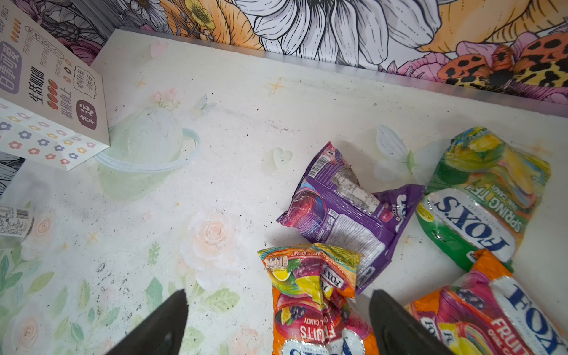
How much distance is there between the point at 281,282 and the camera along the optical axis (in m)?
0.24

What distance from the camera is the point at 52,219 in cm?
38.7

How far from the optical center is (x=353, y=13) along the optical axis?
303 mm

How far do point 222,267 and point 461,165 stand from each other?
0.34 meters

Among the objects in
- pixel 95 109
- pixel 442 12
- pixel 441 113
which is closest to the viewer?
pixel 442 12

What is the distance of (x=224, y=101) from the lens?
0.39 m

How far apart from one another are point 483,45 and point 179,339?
422 mm

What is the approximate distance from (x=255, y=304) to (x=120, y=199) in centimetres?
31.5

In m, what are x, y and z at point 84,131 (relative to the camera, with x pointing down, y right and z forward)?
(-0.084, -0.389, 0.383)

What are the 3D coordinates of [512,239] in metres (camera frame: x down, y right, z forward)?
(0.059, 0.233, 0.207)

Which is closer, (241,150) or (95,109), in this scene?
(241,150)

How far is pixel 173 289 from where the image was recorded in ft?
0.97

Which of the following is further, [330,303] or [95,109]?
[95,109]

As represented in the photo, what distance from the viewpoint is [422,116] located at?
1.006ft

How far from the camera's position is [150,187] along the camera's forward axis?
0.36 meters

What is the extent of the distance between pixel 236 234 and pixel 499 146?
33.2 cm

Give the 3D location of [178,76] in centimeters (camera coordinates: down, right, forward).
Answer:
(-20.5, -23.1, 44.1)

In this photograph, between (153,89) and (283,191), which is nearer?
(283,191)

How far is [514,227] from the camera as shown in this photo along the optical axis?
0.21 meters

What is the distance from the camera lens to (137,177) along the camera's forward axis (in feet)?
1.24

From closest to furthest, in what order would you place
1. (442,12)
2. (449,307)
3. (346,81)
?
(449,307)
(442,12)
(346,81)

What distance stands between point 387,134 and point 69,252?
59.1 cm

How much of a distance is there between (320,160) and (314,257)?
0.387 feet
